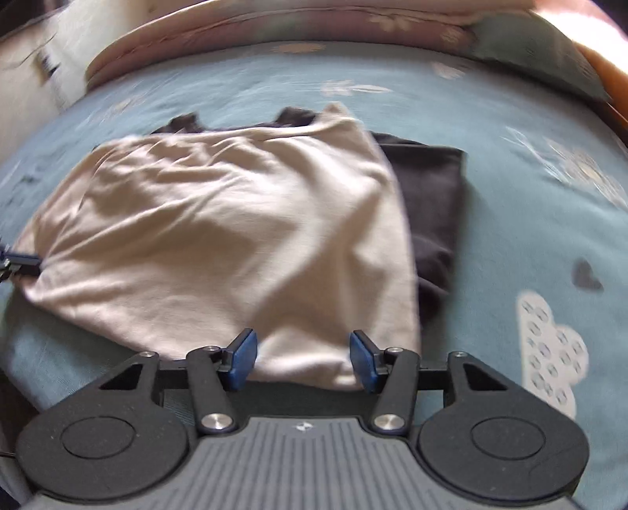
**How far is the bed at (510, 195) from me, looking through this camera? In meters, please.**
About 0.223 m.

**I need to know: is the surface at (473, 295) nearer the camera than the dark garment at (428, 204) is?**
yes

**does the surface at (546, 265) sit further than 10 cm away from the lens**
yes

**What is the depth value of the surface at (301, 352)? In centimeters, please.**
Somewhere near 14.9 cm.

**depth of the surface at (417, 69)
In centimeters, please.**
Roughly 45.6 cm.

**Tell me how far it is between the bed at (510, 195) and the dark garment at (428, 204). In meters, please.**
Around 0.107 m.

